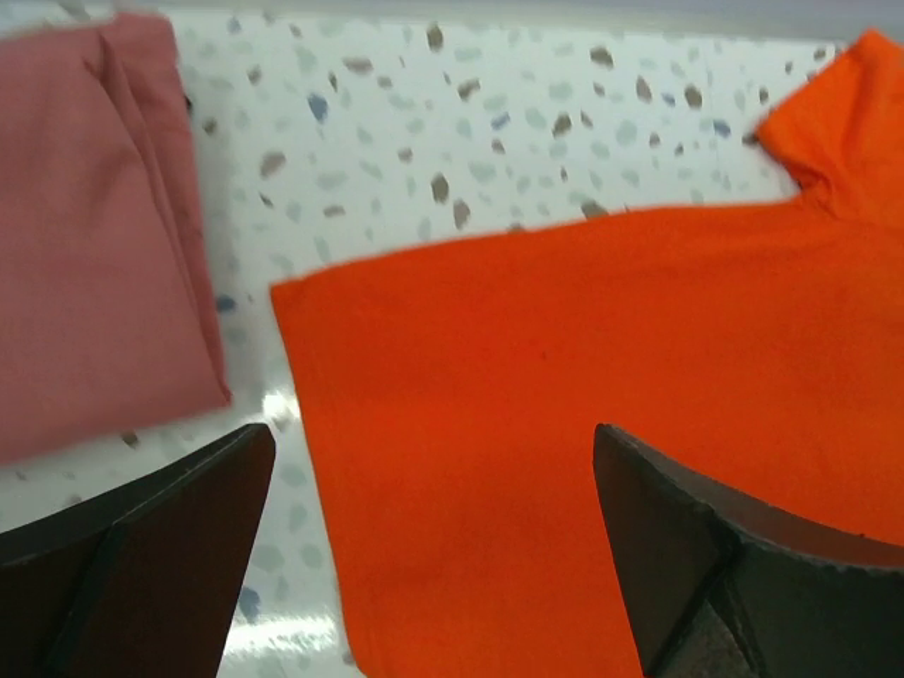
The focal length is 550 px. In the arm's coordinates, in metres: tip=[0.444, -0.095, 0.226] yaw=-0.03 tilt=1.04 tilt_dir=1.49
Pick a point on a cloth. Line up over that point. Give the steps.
Cloth: at (110, 349)
Spot straight below the gripper: (411, 443)
Gap right in the image ≈ -0.152 m
Gap up in the image ≈ 0.043 m
Image right, in the arm's axes = (cos(yaw), sin(yaw)) = (cos(-0.03), sin(-0.03)) = (1.000, -0.030)
Image up, in the arm's axes = (-sin(yaw), cos(yaw)) = (0.030, 1.000)
Move = gap right × image right + gap up × image up = -0.152 × (1.000, -0.030) + 0.043 × (0.030, 1.000) = (-0.151, 0.048) m
New position = tip + move = (0.444, -0.095) + (-0.151, 0.048) = (0.293, -0.047) m
Length of the move = √((-0.151)² + 0.048²) = 0.158 m
Lined up before the move (within 0.02 m)? 0.158 ≥ 0.02, so no
